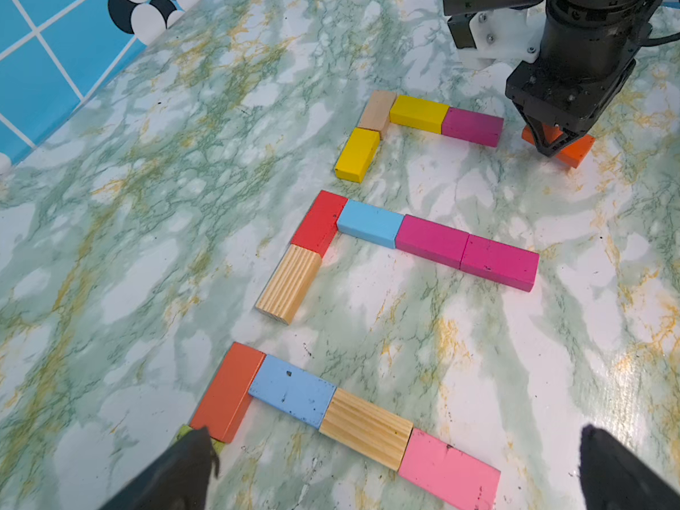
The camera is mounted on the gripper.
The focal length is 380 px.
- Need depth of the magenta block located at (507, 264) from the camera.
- 12.5 inches
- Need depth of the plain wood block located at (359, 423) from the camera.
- 10.4 inches
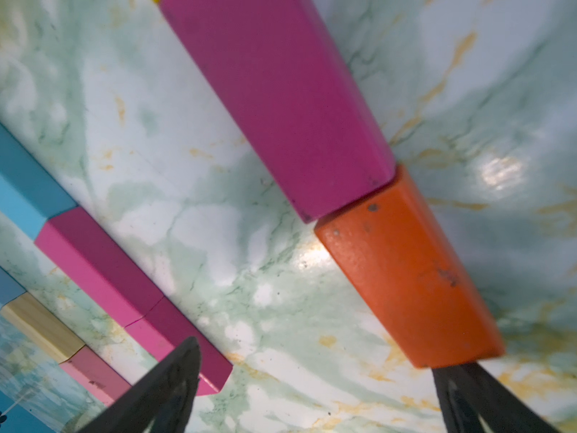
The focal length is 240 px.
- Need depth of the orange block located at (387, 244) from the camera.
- 2.5 inches
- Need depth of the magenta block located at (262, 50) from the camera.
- 2.1 inches
